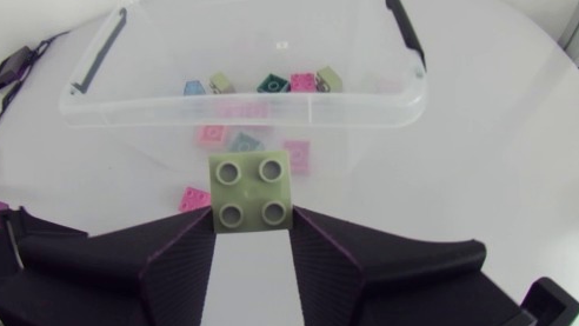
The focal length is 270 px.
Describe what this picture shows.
A gripper with two dark fingers holds a pale green toy brick above a white table, with a clear plastic container and more small colored bricks behind it.
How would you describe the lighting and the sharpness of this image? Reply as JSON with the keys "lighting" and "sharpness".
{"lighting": "bright", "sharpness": "slightly soft"}
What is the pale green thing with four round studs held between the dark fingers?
It is a toy building brick.
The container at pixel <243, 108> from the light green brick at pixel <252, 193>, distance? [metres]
0.060
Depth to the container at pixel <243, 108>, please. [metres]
0.142
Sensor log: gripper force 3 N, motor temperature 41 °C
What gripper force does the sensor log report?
3 N
